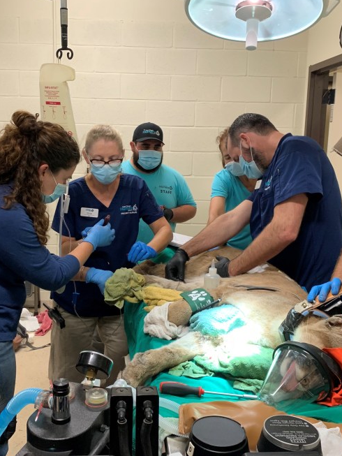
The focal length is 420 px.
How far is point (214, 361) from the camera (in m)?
1.216
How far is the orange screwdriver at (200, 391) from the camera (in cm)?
108.4
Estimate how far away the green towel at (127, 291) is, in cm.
176.0
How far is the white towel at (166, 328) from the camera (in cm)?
147.6
